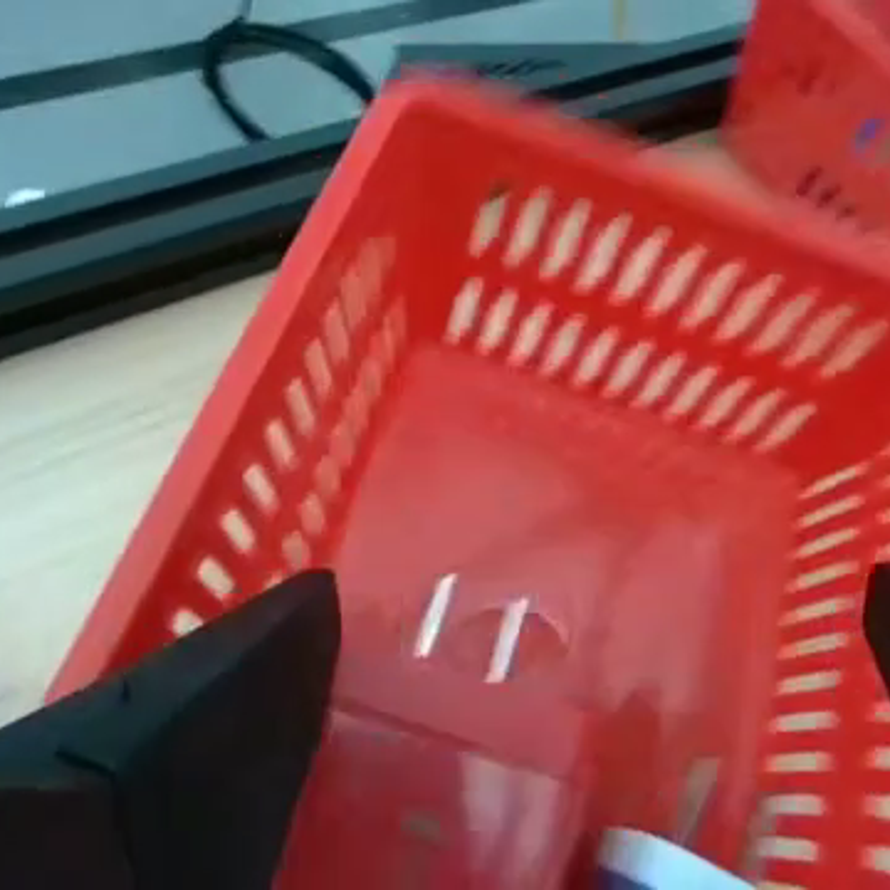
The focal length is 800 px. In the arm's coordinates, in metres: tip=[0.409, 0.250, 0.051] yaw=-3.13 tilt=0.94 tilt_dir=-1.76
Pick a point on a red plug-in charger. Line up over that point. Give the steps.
Red plug-in charger: pixel (468, 648)
Spot straight below the gripper: (513, 690)
Gap right in the image ~ -0.009 m
Gap up in the image ~ 0.008 m
Image right, in the arm's axes = (cos(yaw), sin(yaw)) = (cos(-3.13), sin(-3.13)) = (-1.000, -0.012)
Image up, in the arm's axes = (-sin(yaw), cos(yaw)) = (0.012, -1.000)
Move = gap right * image right + gap up * image up = -0.009 * (-1.000, -0.012) + 0.008 * (0.012, -1.000) = (0.009, -0.008) m
Goal = tip + move = (0.409, 0.250) + (0.009, -0.008) = (0.418, 0.242) m
Length of the move = sqrt(0.009**2 + (-0.008)**2) = 0.012 m
Lined up to begin with (within 0.02 m)? 0.012 < 0.02, so yes
